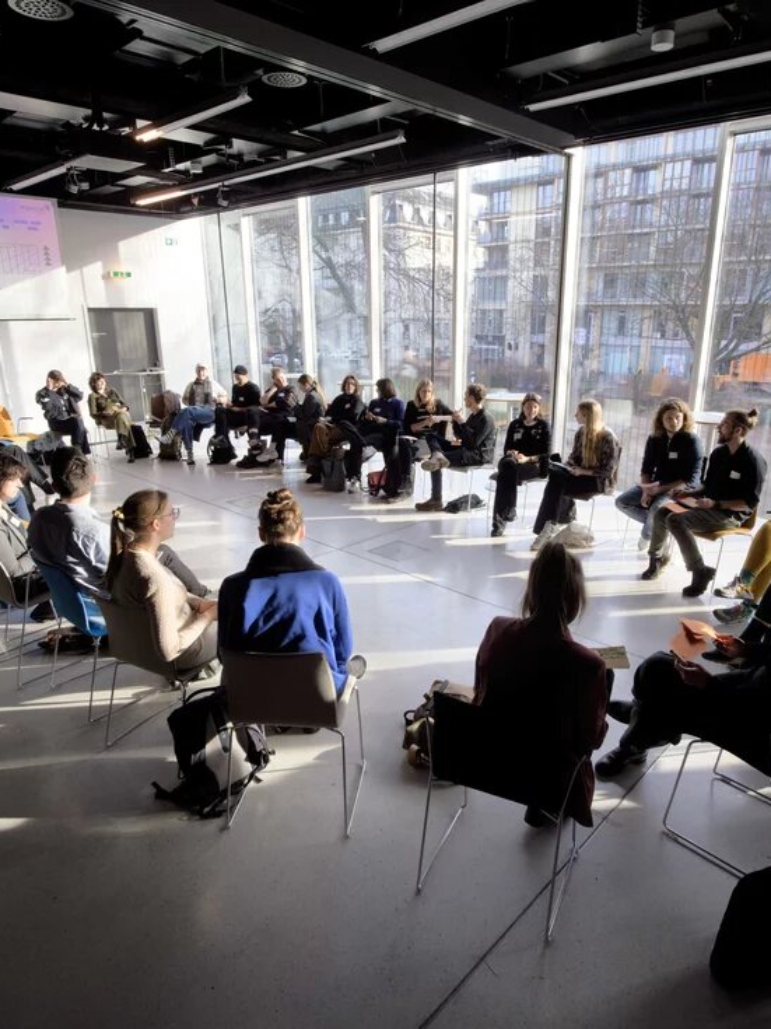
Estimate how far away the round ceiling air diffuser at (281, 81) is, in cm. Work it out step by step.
Opposite edges: (260, 78), (308, 82)
Actual size ~ 33.5 cm
Size in pixels = sqrt((308 - 260)**2 + (82 - 78)**2) = 48 px
Focal length ~ 650 px
Distance = focal length * actual size / size in pixels = 650 * 33.5 / 48 = 453.6 cm
